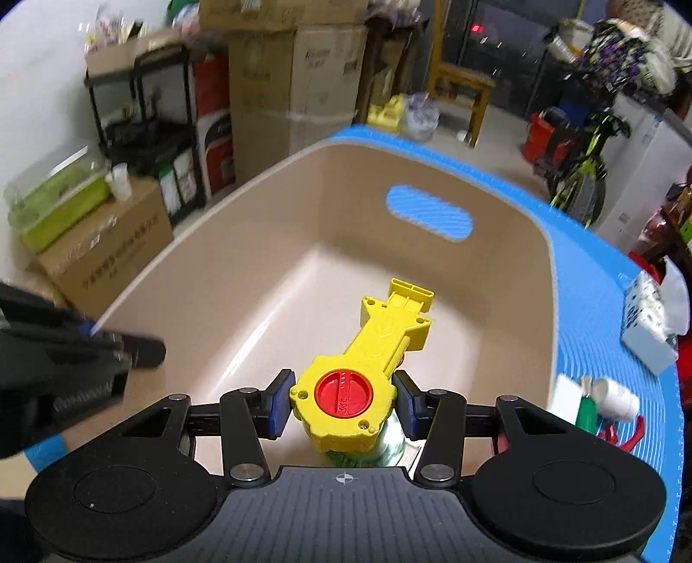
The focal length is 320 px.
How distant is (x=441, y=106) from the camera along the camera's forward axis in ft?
6.728

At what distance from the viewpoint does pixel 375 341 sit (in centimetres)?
14.6

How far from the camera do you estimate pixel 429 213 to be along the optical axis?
401mm

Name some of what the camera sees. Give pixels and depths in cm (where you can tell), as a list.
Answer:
- yellow toy launcher (359, 373): 12.7 cm
- white cup (616, 399): 21.9 cm
- bin (267, 277): 26.2 cm
- tissue pack (649, 321)
- green tin (359, 455)

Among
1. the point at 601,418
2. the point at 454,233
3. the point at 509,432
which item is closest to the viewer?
the point at 509,432

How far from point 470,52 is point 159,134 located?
2.724m

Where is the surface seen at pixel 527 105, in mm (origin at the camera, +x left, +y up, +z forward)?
(-1660, 1821, 2196)

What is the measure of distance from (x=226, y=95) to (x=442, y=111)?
1.752 metres

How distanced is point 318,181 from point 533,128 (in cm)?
205.7

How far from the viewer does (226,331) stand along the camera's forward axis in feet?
0.759

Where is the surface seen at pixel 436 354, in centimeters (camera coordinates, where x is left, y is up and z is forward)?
(-7.8, -4.2, 26.8)

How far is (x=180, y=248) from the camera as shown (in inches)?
6.18

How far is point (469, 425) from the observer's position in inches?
3.39

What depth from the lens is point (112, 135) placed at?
71.5 cm

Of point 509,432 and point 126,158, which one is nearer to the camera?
point 509,432

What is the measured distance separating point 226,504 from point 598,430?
1.121 ft

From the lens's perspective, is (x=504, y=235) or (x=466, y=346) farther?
(x=466, y=346)

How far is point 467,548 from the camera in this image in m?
0.037
